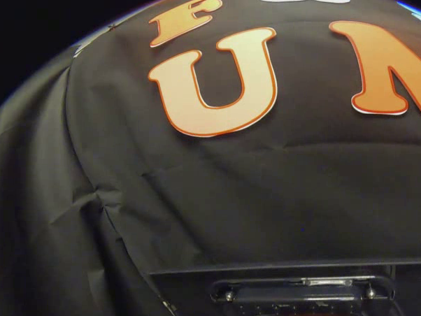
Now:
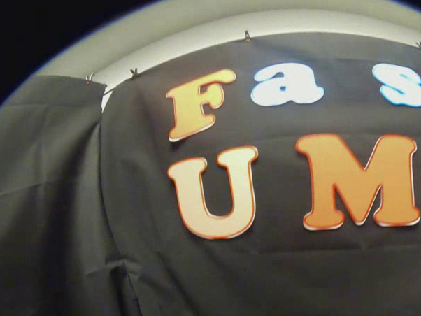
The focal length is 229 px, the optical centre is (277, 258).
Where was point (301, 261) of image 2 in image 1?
[351, 160]
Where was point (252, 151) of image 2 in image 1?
[268, 31]
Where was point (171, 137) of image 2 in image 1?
[153, 44]
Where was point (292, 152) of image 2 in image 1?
[325, 33]
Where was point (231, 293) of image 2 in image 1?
[248, 214]
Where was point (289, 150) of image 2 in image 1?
[320, 31]
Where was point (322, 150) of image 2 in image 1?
[367, 34]
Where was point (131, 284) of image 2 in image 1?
[111, 220]
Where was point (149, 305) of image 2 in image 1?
[139, 247]
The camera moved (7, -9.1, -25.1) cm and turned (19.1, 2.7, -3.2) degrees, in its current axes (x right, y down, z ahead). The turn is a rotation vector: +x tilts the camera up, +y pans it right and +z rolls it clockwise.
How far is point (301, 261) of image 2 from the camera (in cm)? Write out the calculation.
Match in image 1: (351, 160)
Lens distortion: too large to triangulate
Estimated depth ≈ 76.6 cm
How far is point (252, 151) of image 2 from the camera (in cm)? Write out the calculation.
Match in image 1: (268, 31)
Lens distortion: too large to triangulate
Estimated depth ≈ 66.4 cm
